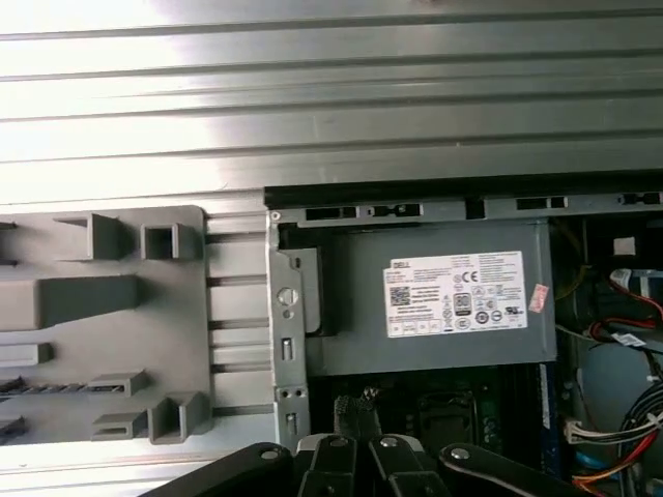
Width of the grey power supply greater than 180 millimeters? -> No
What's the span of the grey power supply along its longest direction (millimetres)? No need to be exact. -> 125
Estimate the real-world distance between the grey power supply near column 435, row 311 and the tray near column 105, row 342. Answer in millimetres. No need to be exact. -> 300
